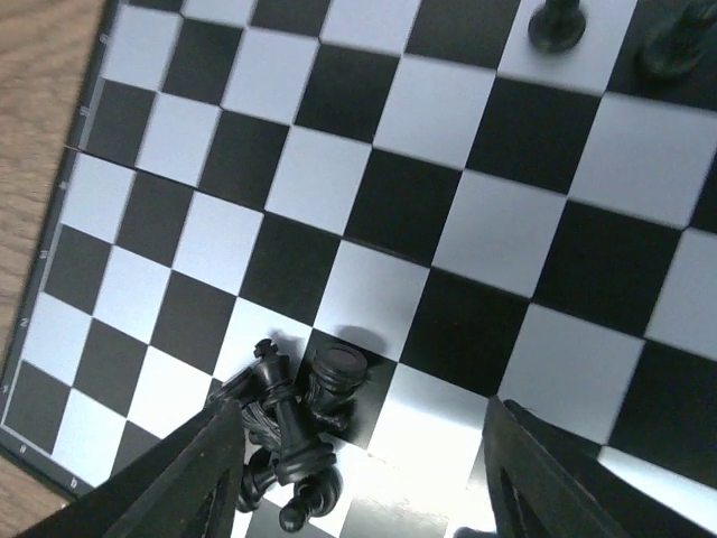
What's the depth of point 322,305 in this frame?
15.0 centimetres
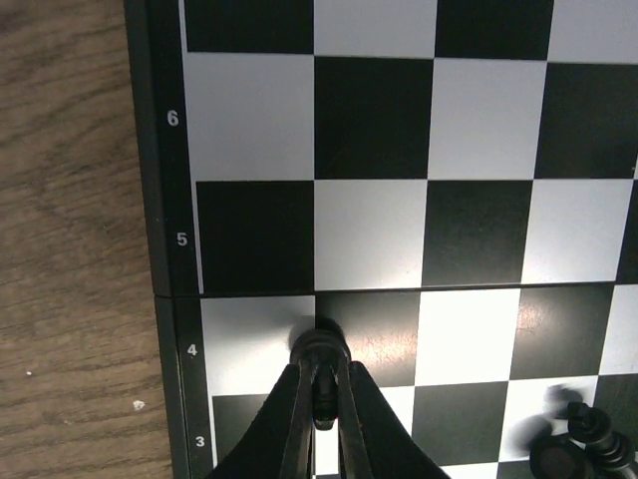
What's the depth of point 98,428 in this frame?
13.5 centimetres
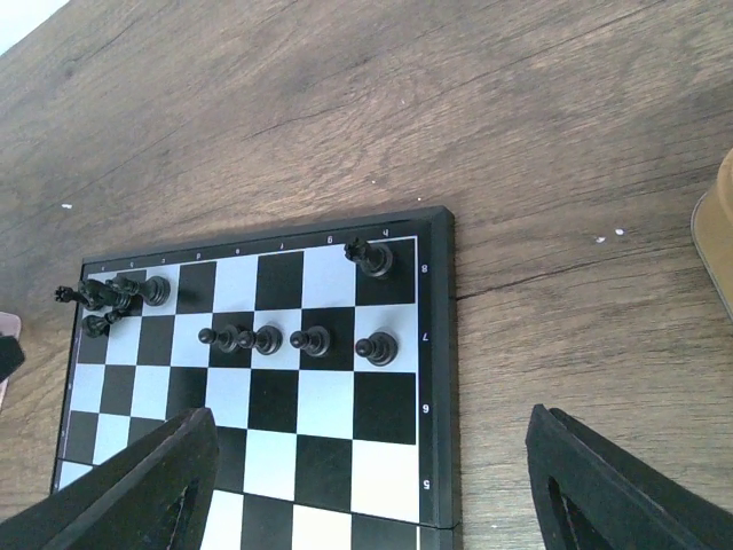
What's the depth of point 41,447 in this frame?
34.0 centimetres
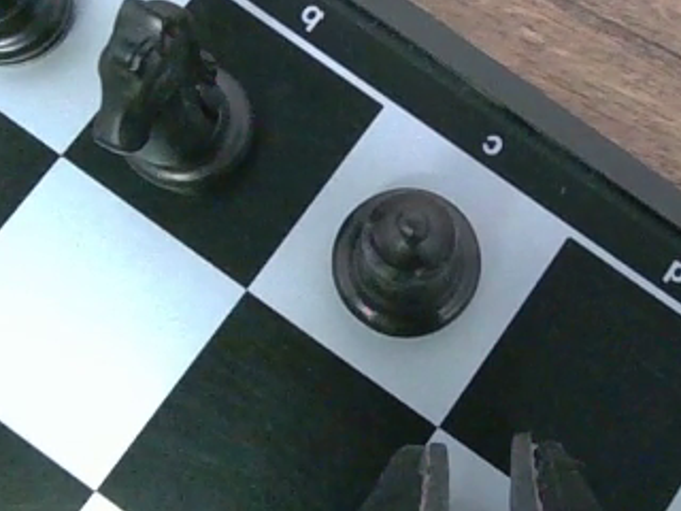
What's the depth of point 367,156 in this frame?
11.6 centimetres
